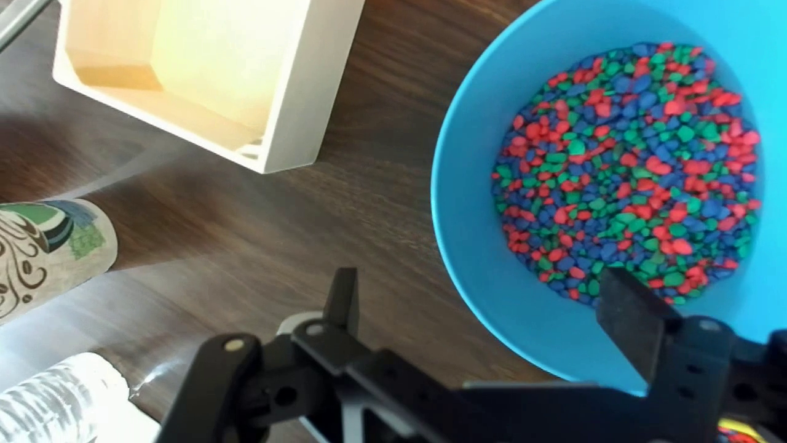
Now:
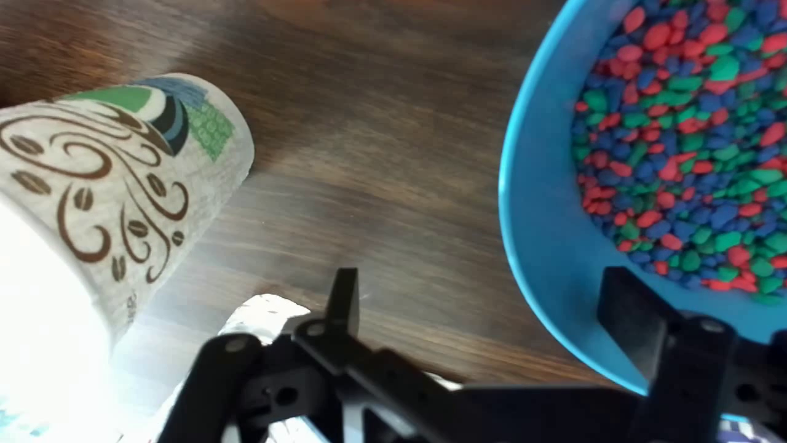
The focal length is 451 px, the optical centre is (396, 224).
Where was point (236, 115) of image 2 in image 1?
[110, 234]
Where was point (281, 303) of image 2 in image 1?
[103, 362]
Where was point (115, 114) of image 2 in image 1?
[24, 224]
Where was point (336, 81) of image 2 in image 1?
[173, 234]
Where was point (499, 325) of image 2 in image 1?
hidden
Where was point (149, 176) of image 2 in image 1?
[24, 261]
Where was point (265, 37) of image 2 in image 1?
[141, 199]
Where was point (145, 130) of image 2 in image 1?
[37, 236]
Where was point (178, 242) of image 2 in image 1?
[26, 301]
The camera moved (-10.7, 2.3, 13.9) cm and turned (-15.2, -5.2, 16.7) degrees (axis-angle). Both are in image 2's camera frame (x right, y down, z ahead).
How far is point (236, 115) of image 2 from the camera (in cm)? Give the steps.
In image 1: (110, 234)
Lens distortion: small
Without the rotation = (110, 234) rotated by (15.2, 5.2, -16.7) degrees = (160, 190)
Parallax in x = 160 - 236 = -76 px
Pixels from centre = 160 - 396 = -236 px
Depth = (focal length · move right - pixels from centre · move ahead) / parallax = (451 · (-10.7) - (-236) · 13.9) / (-76) = (-4825.7 - (-3280.4)) / (-76) = -1545.3 / (-76) = 20.3 cm
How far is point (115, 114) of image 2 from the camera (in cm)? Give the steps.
In image 1: (24, 224)
Lens distortion: small
Without the rotation = (24, 224) rotated by (15.2, 5.2, -16.7) degrees = (84, 204)
Parallax in y = 204 - 114 = 90 px
Pixels from centre = 204 - 224 = -20 px
Depth = (focal length · move down - pixels from centre · move ahead) / parallax = (451 · 2.3 - (-20) · 13.9) / 90 = (1037.3 - (-278)) / 90 = 1315.3 / 90 = 14.6 cm
